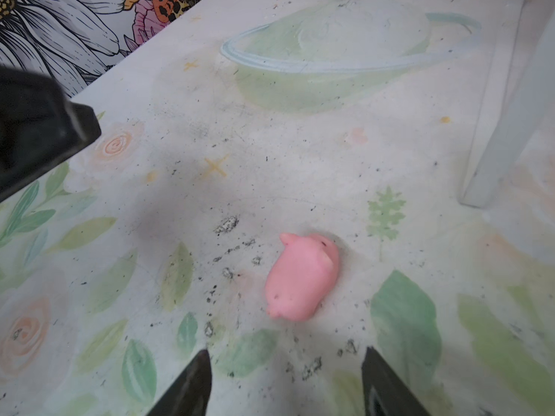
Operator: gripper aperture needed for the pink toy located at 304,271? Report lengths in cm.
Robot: Around 3.2 cm
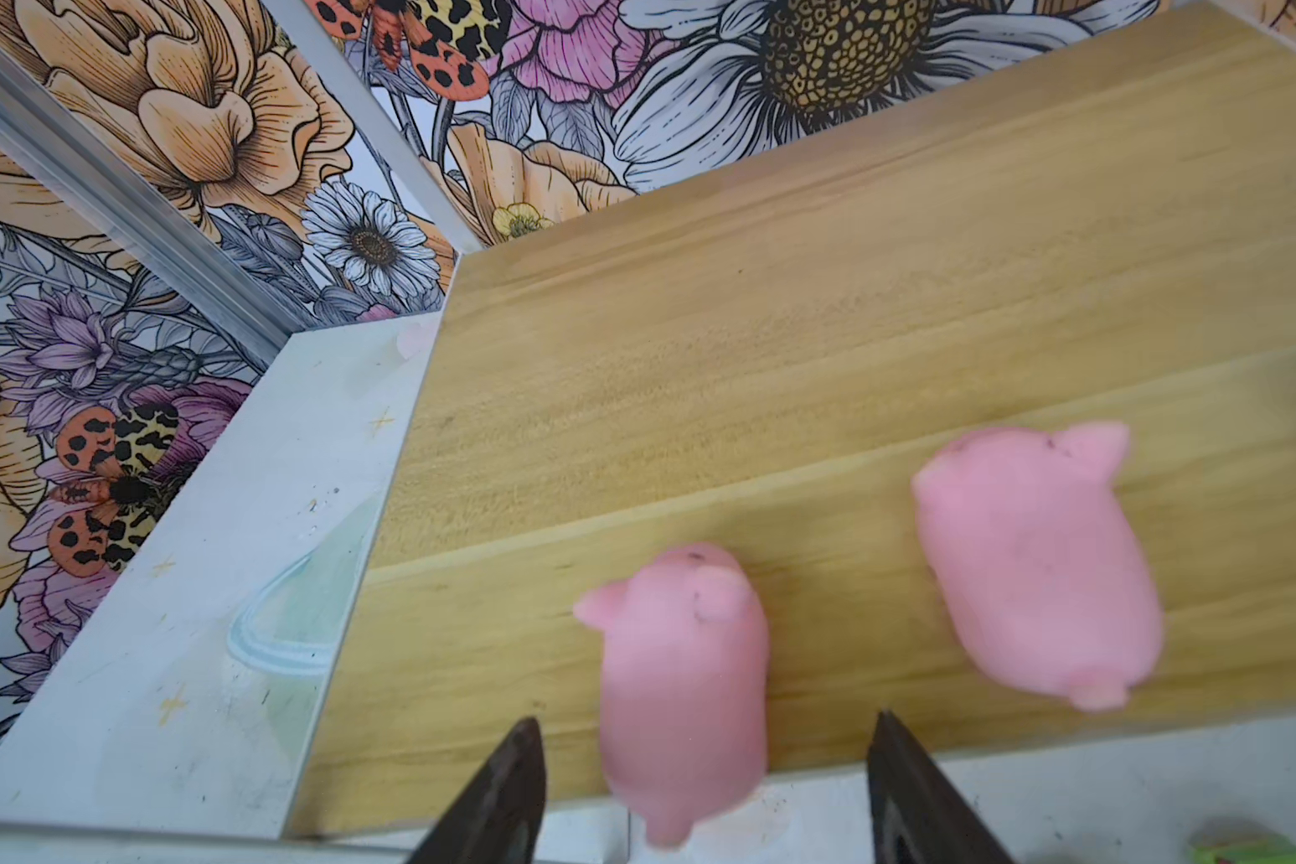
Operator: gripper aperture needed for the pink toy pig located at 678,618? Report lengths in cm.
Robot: Around 2.8 cm
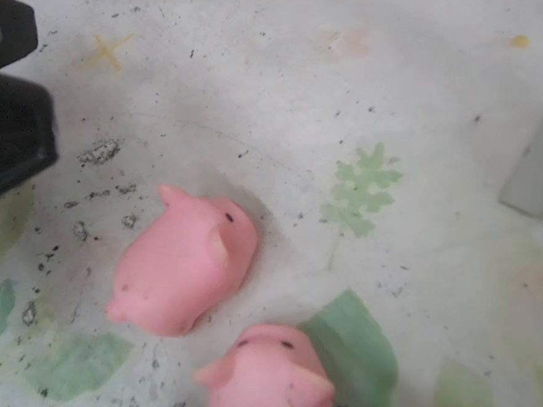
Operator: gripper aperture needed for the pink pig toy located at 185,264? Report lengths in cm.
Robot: Around 3.3 cm
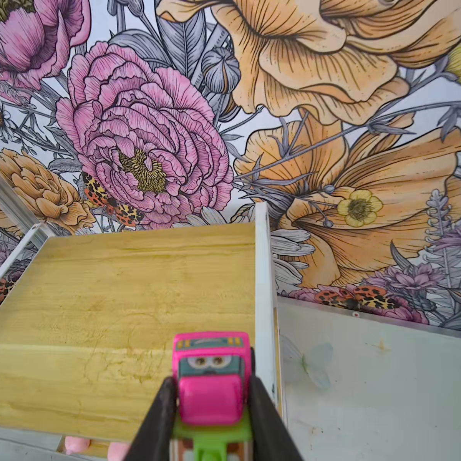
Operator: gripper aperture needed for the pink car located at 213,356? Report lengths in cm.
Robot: Around 2.5 cm
